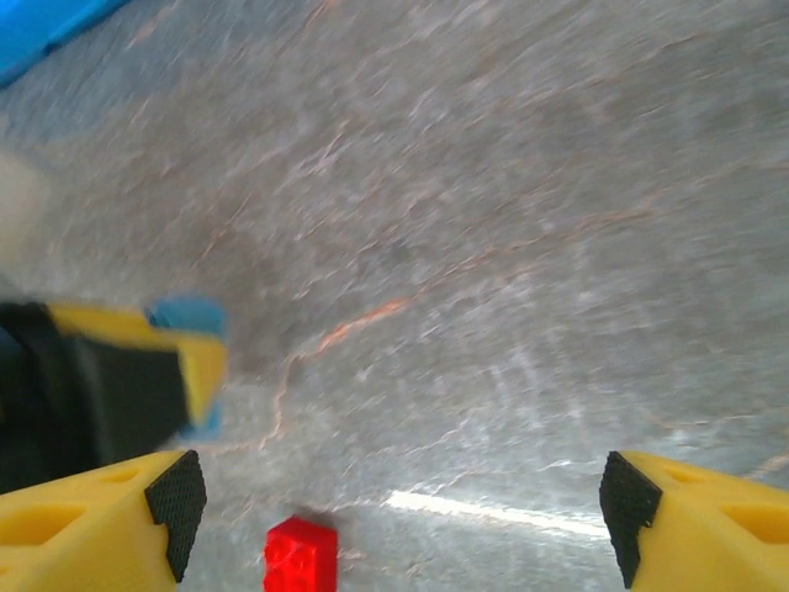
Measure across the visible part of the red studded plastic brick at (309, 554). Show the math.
Real span ≈ 3.6 cm
Opposite edges: (264, 554), (335, 554)
Span in the image = 335 - 264 = 71 px
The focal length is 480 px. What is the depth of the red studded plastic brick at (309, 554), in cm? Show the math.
Distance = focal length * real span / span in the image = 480 * 3.6 / 71 = 24.3 cm
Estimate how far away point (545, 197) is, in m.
0.197
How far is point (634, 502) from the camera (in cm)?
8.2
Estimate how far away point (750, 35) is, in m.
0.164
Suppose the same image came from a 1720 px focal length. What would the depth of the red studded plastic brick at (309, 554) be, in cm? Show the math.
Distance = focal length * real span / span in the image = 1720 * 3.6 / 71 = 87.2 cm
